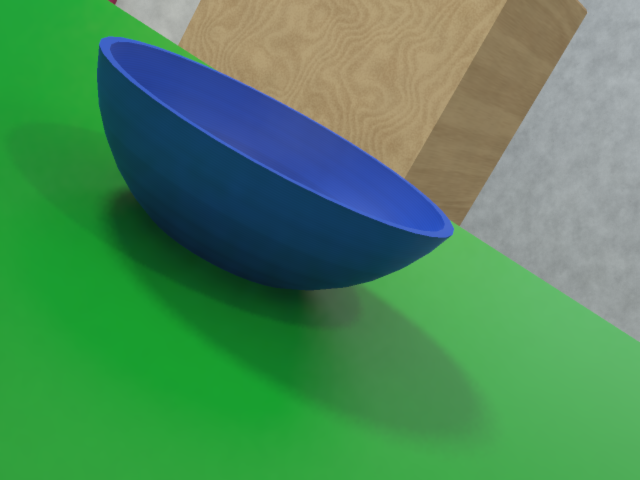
Any idea how far the spot at pixel (553,467) is from the spot at pixel (424,219), in millimetres? 82
From the viewpoint of this shot, is the bowl at (246,194) under 400mm away? yes
Depth-wise, which is further back, the spot at pixel (424,219) or the spot at pixel (332,119)? spot at pixel (332,119)
The spot at pixel (332,119) and the bowl at (246,194): distance, in millimetres? 1182
Distance, the spot at pixel (176,59) to the spot at pixel (222,221), in millimetres? 90
Compute the depth of the spot at pixel (222,221) in camera coordinates. Measure in millimetres. 247
What's the distance from my viewpoint to the spot at pixel (553,467), in millimetres? 263
Compared with the spot at pixel (172,225), is the spot at pixel (224,81) farther from the camera? yes
